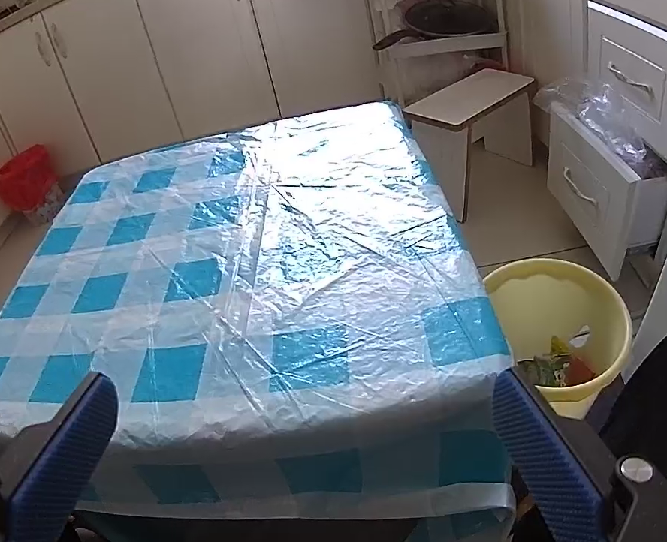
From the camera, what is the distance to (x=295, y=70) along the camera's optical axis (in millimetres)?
1414

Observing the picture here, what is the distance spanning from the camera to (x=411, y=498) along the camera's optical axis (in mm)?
294

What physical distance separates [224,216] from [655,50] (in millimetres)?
708

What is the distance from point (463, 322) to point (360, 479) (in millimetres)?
130

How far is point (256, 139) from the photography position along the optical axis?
61.6 centimetres

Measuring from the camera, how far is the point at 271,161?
0.562m

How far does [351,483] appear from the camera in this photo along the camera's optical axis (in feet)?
0.978

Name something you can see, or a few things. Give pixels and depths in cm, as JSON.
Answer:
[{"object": "yellow bin", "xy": [568, 323], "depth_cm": 60.4}, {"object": "small white stool", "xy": [471, 113], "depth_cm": 94.4}, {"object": "plastic bag", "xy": [599, 121], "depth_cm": 70.5}, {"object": "low table", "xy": [261, 286], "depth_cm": 38.8}, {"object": "red-lined bin", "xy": [28, 185], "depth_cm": 136.1}]

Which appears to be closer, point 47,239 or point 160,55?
point 47,239

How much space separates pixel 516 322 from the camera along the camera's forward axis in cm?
62.2

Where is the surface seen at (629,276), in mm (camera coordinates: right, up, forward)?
(629, -19, 835)

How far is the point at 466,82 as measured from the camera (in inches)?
42.53

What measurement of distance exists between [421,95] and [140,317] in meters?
1.137

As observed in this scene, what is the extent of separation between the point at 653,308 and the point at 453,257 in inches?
15.29

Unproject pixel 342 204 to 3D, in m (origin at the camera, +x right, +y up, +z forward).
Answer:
(0.010, 0.066, 0.459)

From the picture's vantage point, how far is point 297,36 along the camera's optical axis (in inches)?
52.53

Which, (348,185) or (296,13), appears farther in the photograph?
(296,13)

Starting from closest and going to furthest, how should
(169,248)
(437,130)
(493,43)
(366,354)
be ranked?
1. (366,354)
2. (169,248)
3. (437,130)
4. (493,43)
